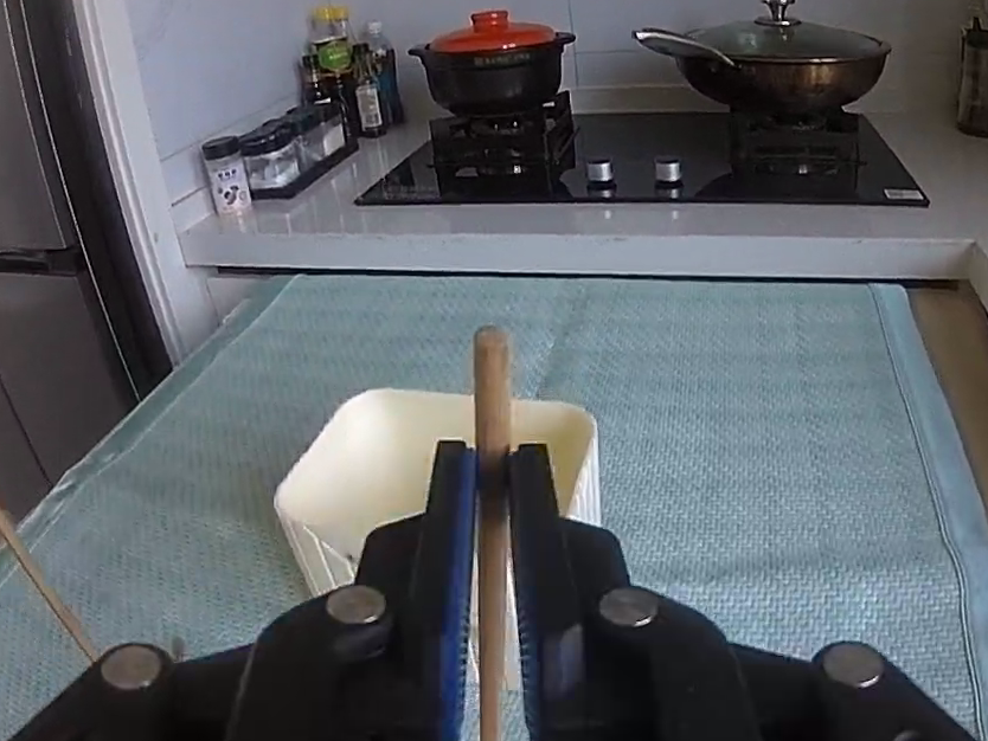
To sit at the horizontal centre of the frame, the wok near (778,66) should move left.
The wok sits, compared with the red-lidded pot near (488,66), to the right in the photo.
